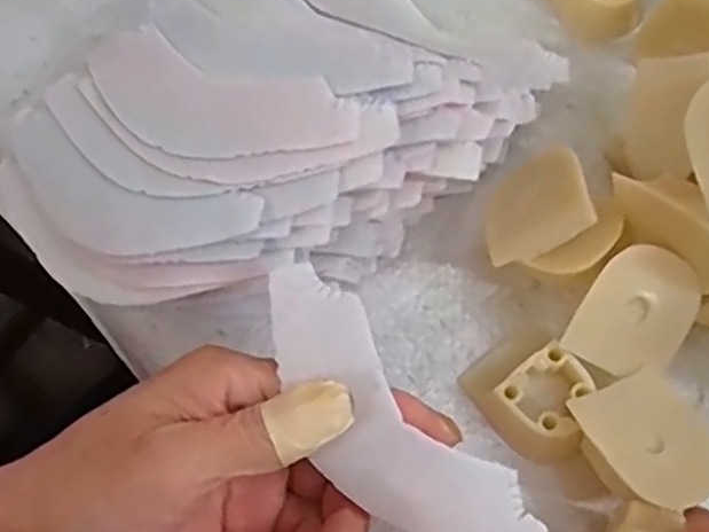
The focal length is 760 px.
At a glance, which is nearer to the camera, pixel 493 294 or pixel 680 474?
pixel 680 474

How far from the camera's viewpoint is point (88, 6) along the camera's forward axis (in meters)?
0.32

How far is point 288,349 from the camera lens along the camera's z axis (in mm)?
228

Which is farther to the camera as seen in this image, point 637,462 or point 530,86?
point 530,86

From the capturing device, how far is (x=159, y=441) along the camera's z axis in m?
0.20

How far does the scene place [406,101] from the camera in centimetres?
24.8

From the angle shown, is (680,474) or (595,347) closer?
(680,474)

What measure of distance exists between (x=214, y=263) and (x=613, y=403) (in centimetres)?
14.3

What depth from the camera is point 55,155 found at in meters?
0.27

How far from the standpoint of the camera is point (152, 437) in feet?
0.68

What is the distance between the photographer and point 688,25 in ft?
0.97

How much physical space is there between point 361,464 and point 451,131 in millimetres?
108

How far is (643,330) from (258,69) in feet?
0.53

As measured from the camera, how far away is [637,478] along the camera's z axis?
9.67 inches

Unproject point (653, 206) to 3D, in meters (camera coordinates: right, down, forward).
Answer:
(0.102, -0.020, 0.261)

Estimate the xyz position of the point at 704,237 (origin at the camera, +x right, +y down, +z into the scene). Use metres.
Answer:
(0.114, -0.009, 0.249)

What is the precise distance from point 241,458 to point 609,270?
0.14m

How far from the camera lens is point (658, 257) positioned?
26.6cm

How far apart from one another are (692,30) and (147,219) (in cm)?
21.5

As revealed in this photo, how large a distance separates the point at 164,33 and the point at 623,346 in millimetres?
198

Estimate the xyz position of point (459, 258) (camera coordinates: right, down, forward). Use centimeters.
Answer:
(4.2, -0.3, 30.3)
